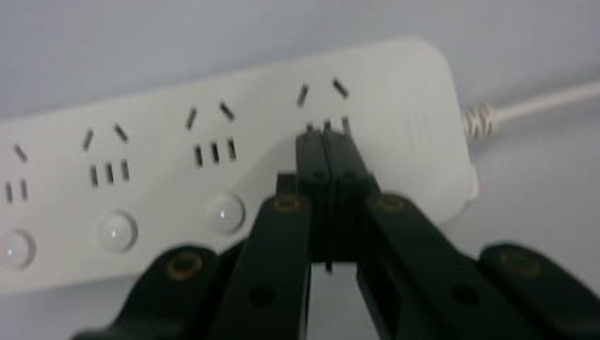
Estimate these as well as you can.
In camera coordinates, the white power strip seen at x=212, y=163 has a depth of 11.3 centimeters.
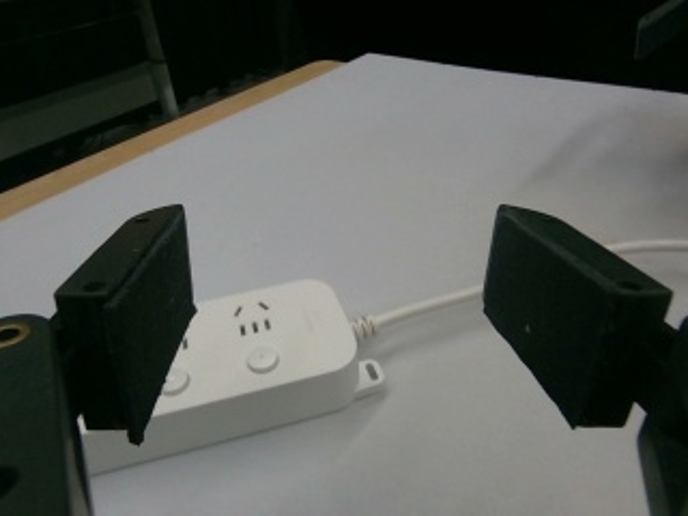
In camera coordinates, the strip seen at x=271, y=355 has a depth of 21.9 centimeters.
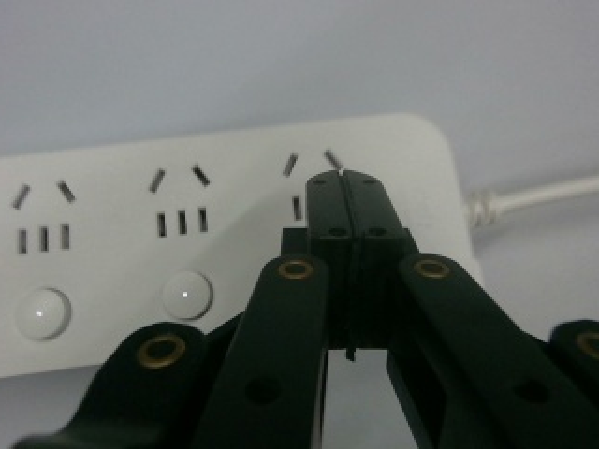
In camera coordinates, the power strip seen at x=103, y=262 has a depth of 12.4 centimeters.
